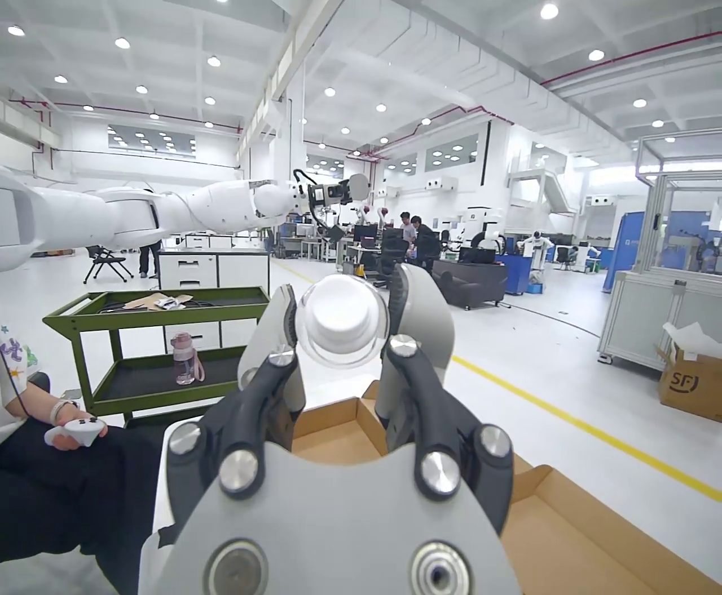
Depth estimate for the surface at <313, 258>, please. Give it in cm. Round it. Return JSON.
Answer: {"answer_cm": 668}
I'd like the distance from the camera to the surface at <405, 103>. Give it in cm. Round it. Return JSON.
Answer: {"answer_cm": 508}
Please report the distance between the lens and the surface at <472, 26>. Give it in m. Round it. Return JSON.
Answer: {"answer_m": 3.11}
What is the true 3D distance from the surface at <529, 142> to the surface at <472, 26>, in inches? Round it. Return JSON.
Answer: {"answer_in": 134}
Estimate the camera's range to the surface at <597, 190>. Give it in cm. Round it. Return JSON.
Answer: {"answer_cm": 534}
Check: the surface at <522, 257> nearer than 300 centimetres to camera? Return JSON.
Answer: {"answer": false}
